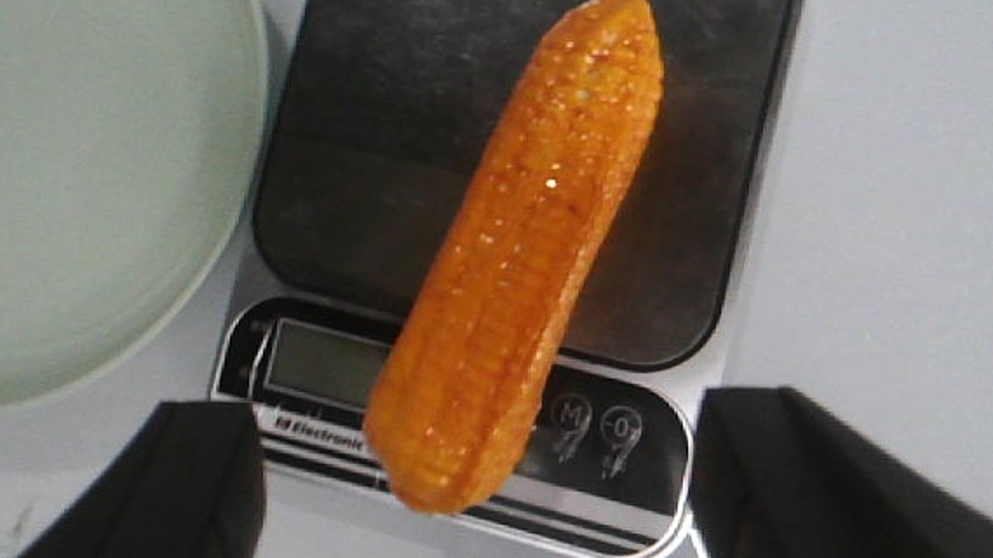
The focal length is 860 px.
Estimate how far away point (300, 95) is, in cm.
25.6
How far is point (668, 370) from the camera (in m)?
0.248
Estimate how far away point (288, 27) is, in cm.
29.7
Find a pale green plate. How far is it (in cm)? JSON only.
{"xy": [87, 53], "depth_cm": 30.1}
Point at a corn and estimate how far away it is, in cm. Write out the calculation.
Pixel: (455, 400)
Opposite edges: (408, 504), (644, 1)
Apparent span = sqrt((644 - 408)^2 + (504 - 1)^2) = 556 px
True span ≈ 13.6 cm
Distance = focal length * true span / apparent span = 860 * 13.6 / 556 = 21.0 cm
